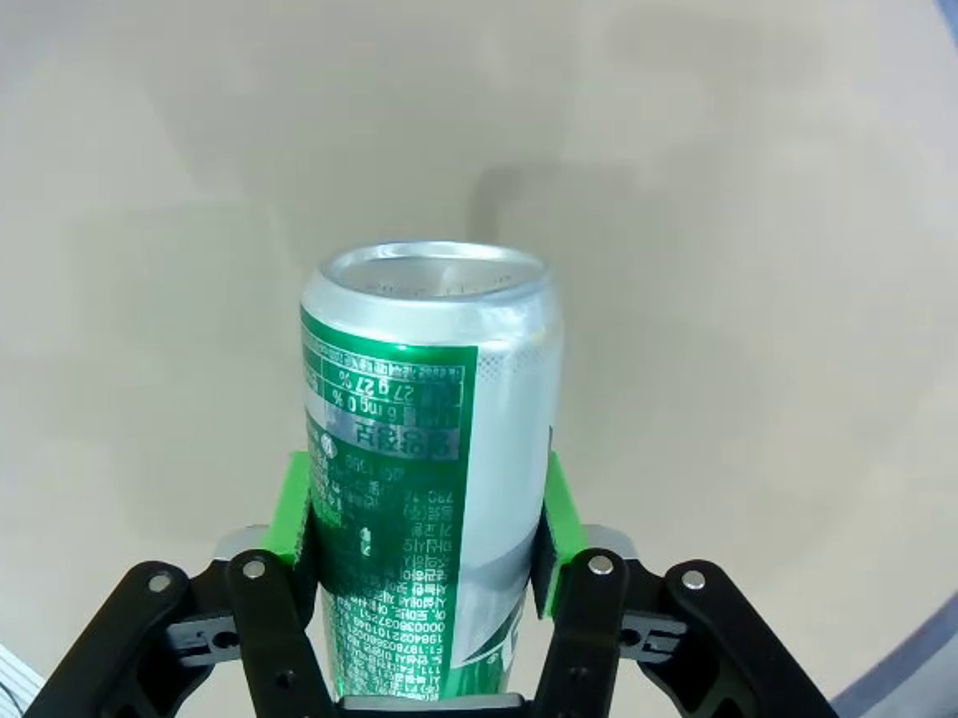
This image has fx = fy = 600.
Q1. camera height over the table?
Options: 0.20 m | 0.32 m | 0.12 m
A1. 0.20 m

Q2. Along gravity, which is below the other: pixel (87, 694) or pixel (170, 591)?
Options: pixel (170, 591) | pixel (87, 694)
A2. pixel (170, 591)

